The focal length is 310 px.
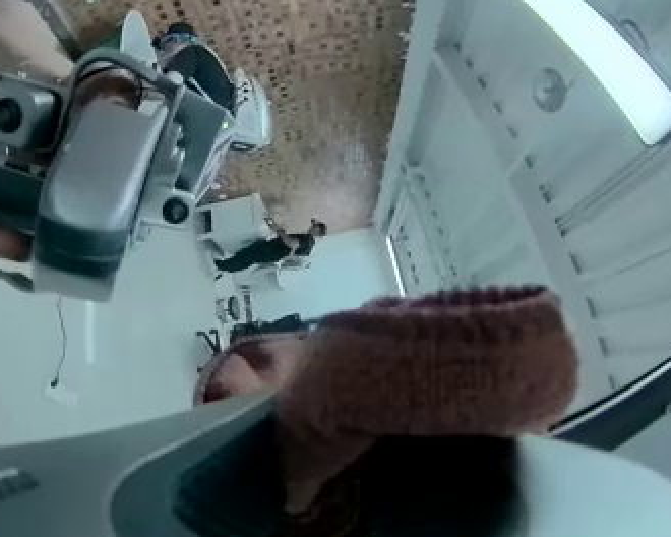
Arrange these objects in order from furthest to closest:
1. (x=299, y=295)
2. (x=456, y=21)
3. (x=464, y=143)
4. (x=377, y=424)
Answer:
1. (x=299, y=295)
2. (x=464, y=143)
3. (x=456, y=21)
4. (x=377, y=424)

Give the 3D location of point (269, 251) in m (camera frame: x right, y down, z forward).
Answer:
(-0.827, -0.211, 3.771)

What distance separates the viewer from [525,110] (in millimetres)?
1595

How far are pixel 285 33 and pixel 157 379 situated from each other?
9.062 feet

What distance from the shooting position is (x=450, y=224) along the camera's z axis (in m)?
3.028

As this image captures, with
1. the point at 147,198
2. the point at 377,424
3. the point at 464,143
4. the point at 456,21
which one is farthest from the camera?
the point at 464,143

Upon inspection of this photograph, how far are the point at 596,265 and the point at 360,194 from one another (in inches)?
124.49

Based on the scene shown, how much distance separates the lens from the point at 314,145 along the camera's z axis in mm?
3004

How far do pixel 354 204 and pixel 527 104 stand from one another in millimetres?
3012

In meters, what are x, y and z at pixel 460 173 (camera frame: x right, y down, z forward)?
(1.125, -0.828, 2.558)

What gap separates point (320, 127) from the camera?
2.745 metres

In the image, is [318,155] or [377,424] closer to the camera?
[377,424]

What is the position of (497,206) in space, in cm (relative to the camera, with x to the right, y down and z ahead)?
(125.6, -46.0, 220.1)

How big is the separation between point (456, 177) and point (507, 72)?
3.613 feet

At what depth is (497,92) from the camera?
1802 mm

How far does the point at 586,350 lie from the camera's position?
1452 mm

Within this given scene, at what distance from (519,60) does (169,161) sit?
7.066 ft

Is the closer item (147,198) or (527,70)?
(147,198)

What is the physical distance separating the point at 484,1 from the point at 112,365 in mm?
3471

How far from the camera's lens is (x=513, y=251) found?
2156 millimetres

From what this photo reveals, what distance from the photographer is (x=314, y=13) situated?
1.632 m

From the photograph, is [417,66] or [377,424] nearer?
[377,424]

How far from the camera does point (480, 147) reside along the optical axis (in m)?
2.114
